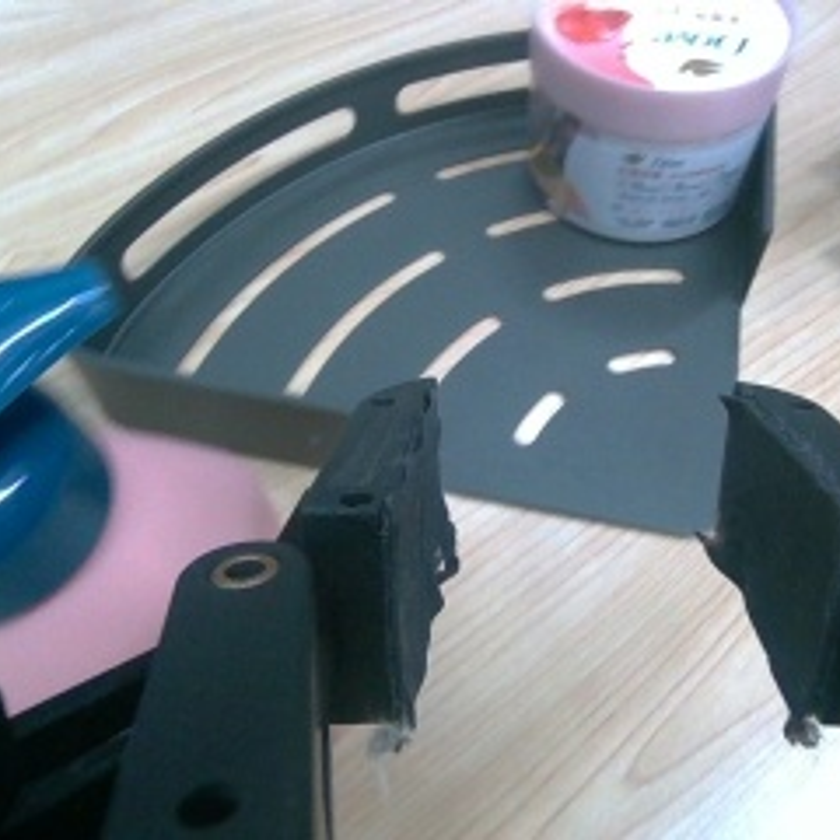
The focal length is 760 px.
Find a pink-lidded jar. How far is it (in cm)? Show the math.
Pixel: (656, 71)
Opposite edges: (533, 120), (764, 120)
Apparent size = 764 − 533 = 231 px
True size ≈ 8.4 cm
Depth = focal length × true size / apparent size = 760 × 8.4 / 231 = 27.6 cm
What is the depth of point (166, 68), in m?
0.364
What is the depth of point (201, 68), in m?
0.365
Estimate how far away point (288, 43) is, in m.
0.378
